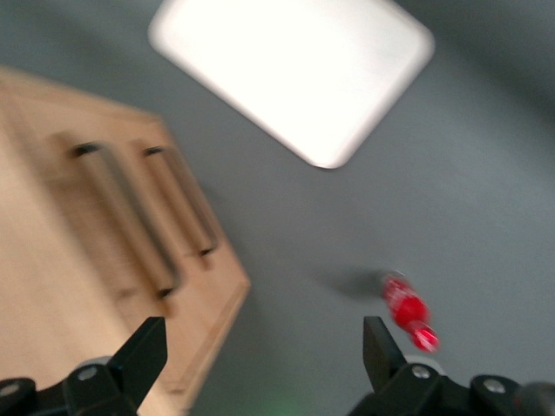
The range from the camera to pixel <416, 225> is 57.0 centimeters.
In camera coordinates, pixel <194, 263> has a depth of 45.4 centimeters.
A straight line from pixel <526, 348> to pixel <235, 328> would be 52.2 centimeters long.
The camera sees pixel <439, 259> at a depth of 57.4 centimeters.
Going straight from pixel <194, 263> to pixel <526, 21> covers 61.4 centimeters.
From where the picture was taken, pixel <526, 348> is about 58.0 centimeters away.
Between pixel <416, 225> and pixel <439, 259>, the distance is 7.2 centimeters.
